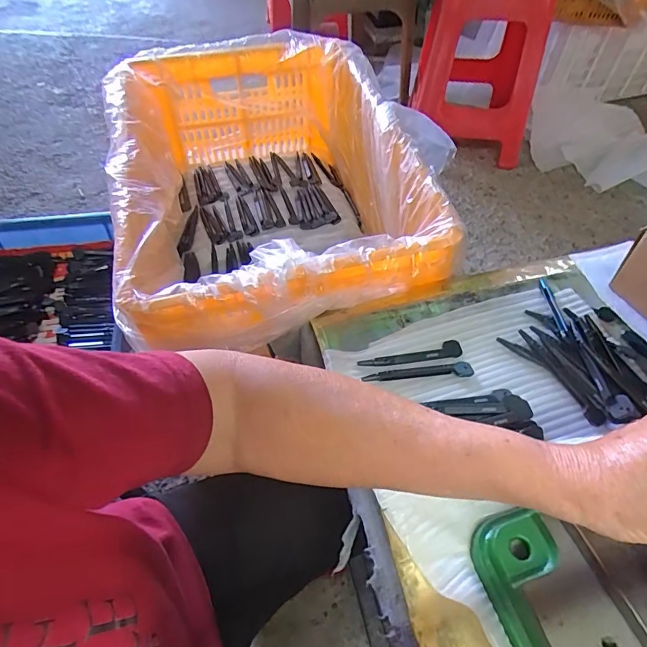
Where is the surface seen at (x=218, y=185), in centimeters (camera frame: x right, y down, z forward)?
(-17.6, -23.0, 76.4)

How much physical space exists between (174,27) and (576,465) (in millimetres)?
1940

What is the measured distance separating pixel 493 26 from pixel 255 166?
0.987 meters

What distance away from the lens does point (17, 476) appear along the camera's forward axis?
0.188m

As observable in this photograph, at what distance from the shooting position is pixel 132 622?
0.804 feet

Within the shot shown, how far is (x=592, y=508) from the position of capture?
23.2cm

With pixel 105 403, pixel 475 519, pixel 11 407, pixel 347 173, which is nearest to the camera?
pixel 11 407

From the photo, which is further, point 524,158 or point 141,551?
point 524,158

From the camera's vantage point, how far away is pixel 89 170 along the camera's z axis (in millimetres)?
1293

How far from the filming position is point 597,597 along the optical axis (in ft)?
0.879

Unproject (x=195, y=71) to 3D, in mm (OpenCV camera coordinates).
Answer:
(-192, -377, 686)

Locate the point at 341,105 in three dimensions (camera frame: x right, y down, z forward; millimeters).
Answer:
(28, -334, 700)

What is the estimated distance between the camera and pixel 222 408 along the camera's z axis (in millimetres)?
269

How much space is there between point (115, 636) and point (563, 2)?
1.552m

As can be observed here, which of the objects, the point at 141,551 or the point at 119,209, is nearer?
the point at 141,551

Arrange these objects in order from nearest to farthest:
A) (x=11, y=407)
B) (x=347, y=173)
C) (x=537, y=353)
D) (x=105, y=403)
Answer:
(x=11, y=407) → (x=105, y=403) → (x=537, y=353) → (x=347, y=173)

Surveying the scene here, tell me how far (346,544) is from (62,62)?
180.5 centimetres

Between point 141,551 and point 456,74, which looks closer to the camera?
point 141,551

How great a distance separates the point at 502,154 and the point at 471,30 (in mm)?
412

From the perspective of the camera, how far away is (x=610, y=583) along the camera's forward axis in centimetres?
26.6

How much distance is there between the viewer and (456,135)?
1355mm

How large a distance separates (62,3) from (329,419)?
212.3 centimetres

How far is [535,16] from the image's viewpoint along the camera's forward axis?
40.39 inches
